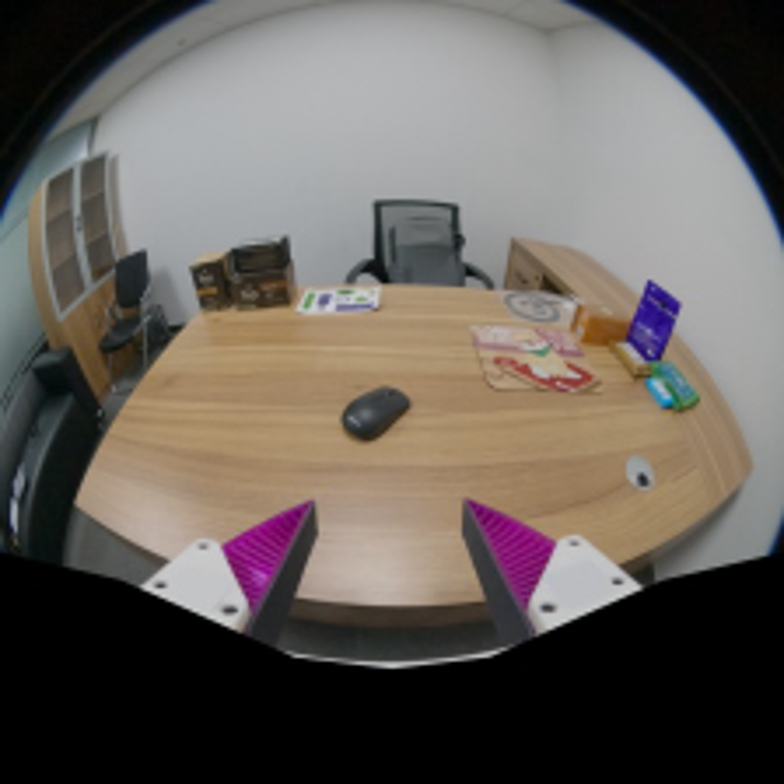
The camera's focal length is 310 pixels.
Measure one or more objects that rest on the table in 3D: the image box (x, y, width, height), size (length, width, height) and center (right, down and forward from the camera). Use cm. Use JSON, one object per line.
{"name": "black computer mouse", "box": [343, 385, 67, 56], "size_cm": [9.9, 5.3, 3.0], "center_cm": [-2.3, 3.0, 43.0]}

